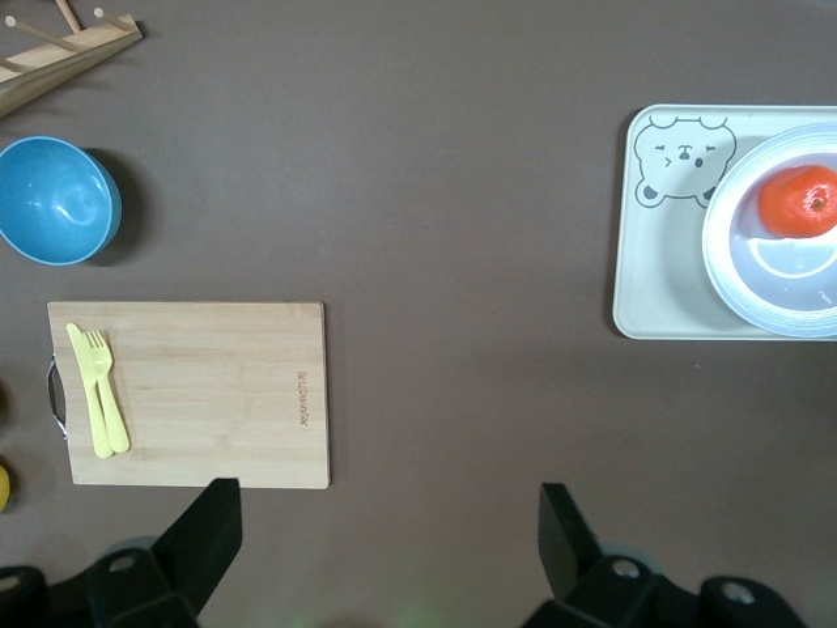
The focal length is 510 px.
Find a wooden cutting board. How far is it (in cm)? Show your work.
Pixel: (219, 382)
Edges: (66, 395), (326, 395)
Span in pixels = 326 − 66 = 260 px
Real span ≈ 32.4 cm
Depth = focal length × real span ÷ span in pixels = 510 × 32.4 ÷ 260 = 63.6 cm
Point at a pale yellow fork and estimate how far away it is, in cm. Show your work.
Pixel: (100, 352)
Edges: (95, 332), (123, 451)
Span in pixels = √((123 − 95)² + (451 − 332)²) = 122 px
Real span ≈ 15.3 cm
Depth = focal length × real span ÷ span in pixels = 510 × 15.3 ÷ 122 = 64.0 cm
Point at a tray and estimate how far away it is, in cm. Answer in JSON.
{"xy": [682, 147], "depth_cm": 57.0}
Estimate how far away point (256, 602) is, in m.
0.689
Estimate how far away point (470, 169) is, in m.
0.578
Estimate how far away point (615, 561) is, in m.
0.113
